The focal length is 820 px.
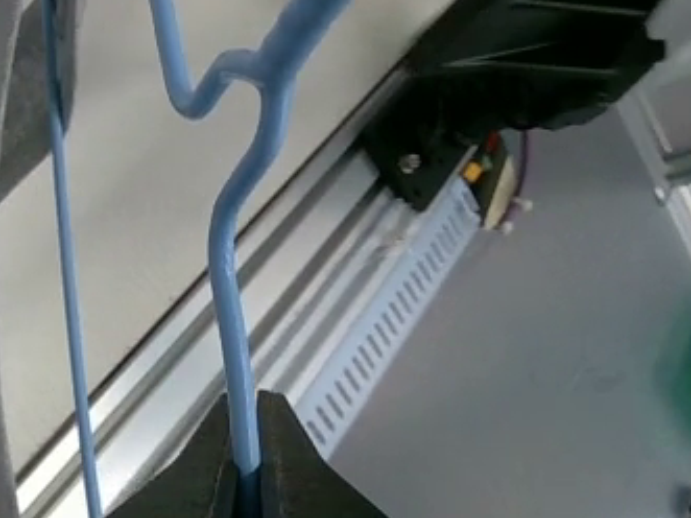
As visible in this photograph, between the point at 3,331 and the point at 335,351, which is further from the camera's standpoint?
the point at 335,351

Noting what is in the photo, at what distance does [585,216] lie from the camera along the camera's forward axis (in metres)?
0.757

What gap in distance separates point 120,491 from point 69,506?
26mm

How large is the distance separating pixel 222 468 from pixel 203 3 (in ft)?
1.347

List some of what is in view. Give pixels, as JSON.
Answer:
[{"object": "blue hanger", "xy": [230, 243]}]

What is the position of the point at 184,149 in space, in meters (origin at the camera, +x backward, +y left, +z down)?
(-0.437, 0.087, -0.059)

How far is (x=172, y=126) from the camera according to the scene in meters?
0.434

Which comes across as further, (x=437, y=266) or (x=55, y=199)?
(x=437, y=266)

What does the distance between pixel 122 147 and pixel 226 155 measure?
0.223 feet

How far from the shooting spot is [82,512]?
353 mm

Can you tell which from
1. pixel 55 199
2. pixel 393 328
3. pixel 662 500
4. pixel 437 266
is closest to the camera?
pixel 55 199

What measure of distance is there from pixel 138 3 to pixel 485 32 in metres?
0.244

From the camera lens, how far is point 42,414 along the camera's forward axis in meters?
0.349

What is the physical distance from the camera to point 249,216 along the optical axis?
0.462 meters

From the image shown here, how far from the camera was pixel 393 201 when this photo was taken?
562mm

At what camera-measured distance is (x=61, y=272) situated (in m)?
0.369

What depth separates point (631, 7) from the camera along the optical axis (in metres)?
0.272

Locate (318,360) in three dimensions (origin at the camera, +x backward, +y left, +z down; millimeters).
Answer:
(-481, 17, 60)
